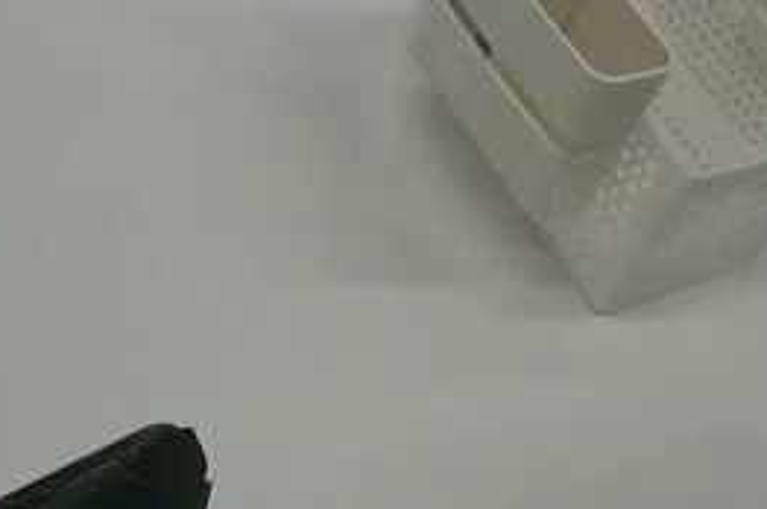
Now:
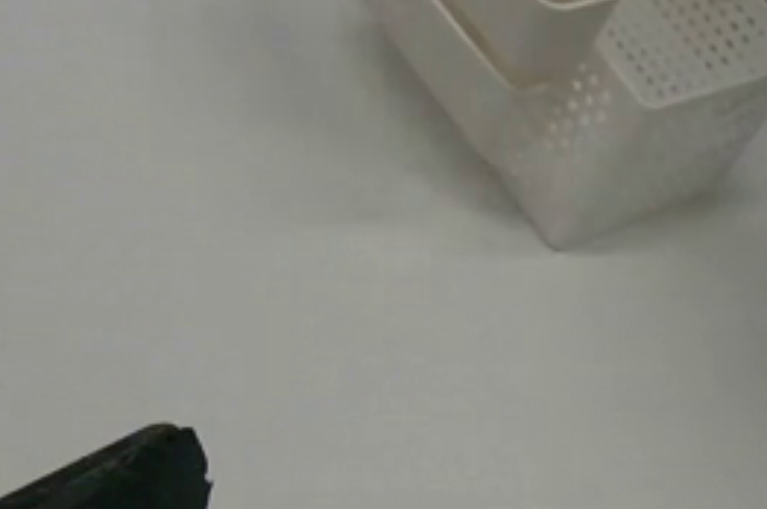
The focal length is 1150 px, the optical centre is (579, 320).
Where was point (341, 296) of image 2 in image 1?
[391, 349]
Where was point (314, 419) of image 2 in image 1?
[361, 465]
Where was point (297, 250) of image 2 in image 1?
[351, 303]
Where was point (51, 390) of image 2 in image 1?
[114, 425]
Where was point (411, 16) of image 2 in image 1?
[469, 86]
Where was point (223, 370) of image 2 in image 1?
[277, 413]
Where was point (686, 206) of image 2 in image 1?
[727, 276]
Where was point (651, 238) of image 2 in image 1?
[691, 305]
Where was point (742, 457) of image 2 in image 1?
out of view
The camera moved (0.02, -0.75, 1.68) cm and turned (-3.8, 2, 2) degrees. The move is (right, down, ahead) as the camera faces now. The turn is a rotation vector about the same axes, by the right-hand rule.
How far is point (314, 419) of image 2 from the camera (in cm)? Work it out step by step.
Match in image 1: (361, 465)
Lens distortion: small
Without the rotation = (361, 465) rotated by (3.8, -2, -2) degrees = (325, 397)
Parallax in y = 397 - 419 = -22 px
Pixels from centre = 397 - 320 = 77 px
Depth = (focal length * move down - pixels from centre * move ahead) / parallax = (1150 * (-0.75) - 77 * 1.68) / (-22) = (-862.5 - 129.36) / (-22) = -991.86 / (-22) = 45.1 cm
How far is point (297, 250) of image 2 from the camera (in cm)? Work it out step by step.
Match in image 1: (351, 303)
Lens distortion: small
Without the rotation = (351, 303) rotated by (3.8, -2, -2) degrees = (306, 235)
Parallax in y = 235 - 250 = -15 px
Pixels from centre = 235 - 320 = -85 px
Depth = (focal length * move down - pixels from centre * move ahead) / parallax = (1150 * (-0.75) - (-85) * 1.68) / (-15) = (-862.5 - (-142.8)) / (-15) = -719.7 / (-15) = 48.0 cm
